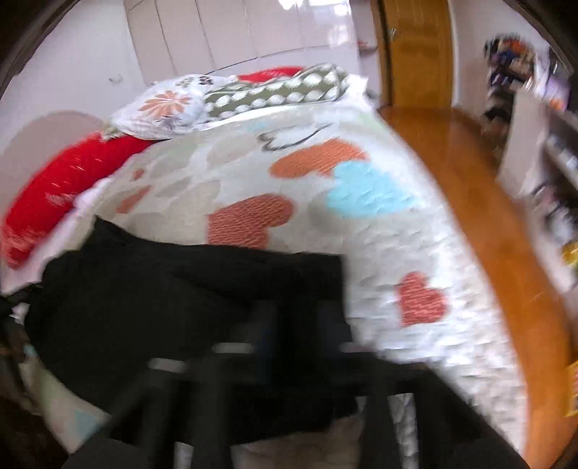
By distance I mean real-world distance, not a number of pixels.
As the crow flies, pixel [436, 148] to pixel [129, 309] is 1.927 m.
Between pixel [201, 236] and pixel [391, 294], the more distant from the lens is pixel [201, 236].
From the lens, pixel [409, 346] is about 0.116 m away.
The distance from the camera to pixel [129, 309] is 0.154 m.
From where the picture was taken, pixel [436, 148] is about 1.354 m away.
